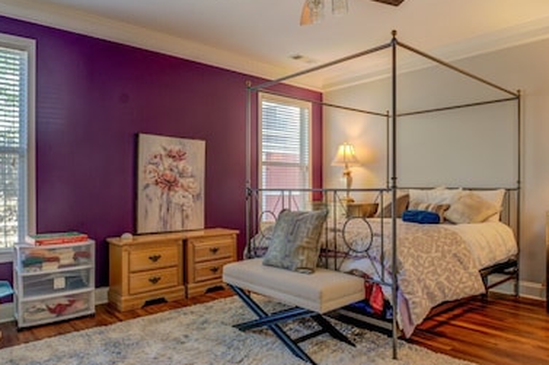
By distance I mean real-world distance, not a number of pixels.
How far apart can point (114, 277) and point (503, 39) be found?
4330mm

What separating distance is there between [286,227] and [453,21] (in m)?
2.51

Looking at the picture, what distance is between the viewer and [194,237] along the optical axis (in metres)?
3.97

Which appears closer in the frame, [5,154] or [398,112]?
[5,154]

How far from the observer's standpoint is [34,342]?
9.00 feet

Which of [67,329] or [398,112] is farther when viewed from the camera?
[398,112]

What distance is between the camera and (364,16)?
3.61m

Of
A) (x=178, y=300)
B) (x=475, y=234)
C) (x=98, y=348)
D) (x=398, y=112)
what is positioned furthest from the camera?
(x=398, y=112)

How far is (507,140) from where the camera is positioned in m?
3.92

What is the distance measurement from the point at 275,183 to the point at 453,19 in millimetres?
2774

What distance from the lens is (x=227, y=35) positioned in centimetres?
410

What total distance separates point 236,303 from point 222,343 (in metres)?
0.93

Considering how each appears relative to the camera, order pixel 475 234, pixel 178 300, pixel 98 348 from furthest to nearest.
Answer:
pixel 178 300 > pixel 475 234 > pixel 98 348

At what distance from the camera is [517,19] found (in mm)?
3625

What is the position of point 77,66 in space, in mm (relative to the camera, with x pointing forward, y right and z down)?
(3659, -1753, -1043)

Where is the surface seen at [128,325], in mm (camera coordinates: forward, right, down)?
(3068, -1095, 1078)

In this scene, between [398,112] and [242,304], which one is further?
[398,112]

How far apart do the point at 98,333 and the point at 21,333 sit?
588mm

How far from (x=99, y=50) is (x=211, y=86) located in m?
1.23

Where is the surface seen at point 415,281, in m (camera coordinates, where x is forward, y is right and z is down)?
(2.56, 0.91, 0.64)

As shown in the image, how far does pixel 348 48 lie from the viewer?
4.47 metres

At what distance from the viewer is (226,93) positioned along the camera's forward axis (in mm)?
4742

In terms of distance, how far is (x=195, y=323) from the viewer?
10.1ft
